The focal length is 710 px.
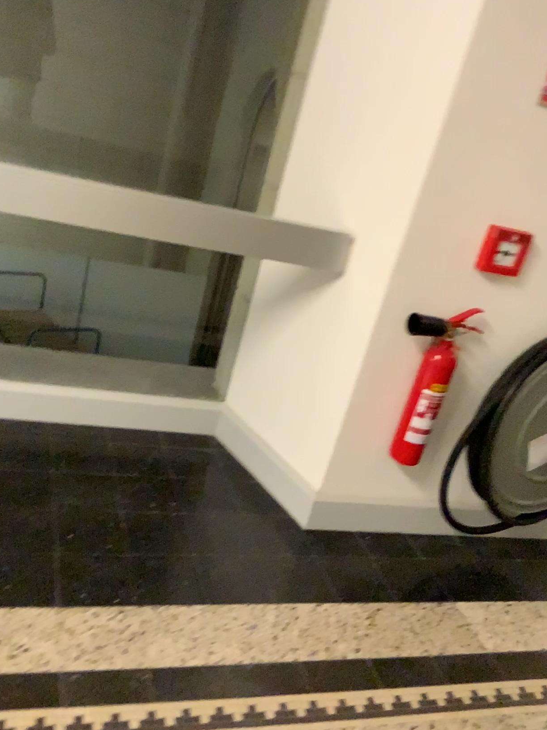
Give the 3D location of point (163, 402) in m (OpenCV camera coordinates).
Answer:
(-0.42, 0.14, 2.72)

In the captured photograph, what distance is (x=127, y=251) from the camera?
8.11 feet

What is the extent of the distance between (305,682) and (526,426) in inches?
42.0

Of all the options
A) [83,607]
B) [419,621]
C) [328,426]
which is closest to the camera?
[83,607]

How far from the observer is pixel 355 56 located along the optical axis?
7.15ft

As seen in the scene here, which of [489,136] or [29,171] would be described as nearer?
[29,171]

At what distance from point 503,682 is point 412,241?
1.25 m

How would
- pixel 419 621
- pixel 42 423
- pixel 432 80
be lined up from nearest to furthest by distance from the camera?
pixel 432 80
pixel 419 621
pixel 42 423

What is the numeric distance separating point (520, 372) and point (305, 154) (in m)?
0.98

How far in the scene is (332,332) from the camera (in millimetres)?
2304

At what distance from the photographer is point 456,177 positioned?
2021 millimetres

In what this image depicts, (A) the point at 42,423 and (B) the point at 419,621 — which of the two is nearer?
(B) the point at 419,621

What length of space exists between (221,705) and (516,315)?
1.46m

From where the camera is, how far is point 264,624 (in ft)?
6.34

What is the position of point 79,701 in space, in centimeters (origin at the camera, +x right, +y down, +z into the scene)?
(-43, 75, 157)

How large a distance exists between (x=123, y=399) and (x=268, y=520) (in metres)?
0.73

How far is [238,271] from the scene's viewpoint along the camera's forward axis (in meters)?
2.65

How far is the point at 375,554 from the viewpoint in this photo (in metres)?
2.36

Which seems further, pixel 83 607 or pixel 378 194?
pixel 378 194

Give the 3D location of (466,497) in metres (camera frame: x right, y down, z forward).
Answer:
(0.70, 0.48, 2.59)

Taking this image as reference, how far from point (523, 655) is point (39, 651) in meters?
1.36

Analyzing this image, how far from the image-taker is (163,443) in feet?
8.68

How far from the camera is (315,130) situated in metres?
2.32
